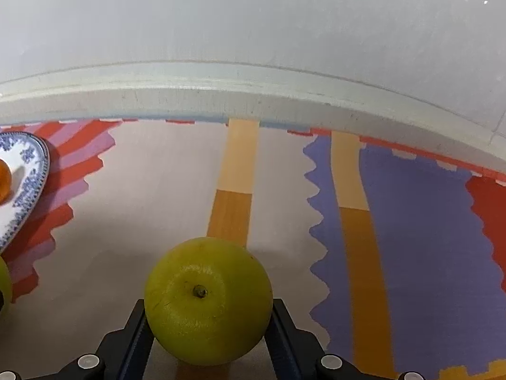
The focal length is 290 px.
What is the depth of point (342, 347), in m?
0.13
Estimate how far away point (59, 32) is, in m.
0.20
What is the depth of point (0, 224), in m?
0.17
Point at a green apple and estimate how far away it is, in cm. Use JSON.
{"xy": [209, 298], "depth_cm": 8.8}
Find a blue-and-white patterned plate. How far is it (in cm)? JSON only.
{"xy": [24, 152], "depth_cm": 23.0}
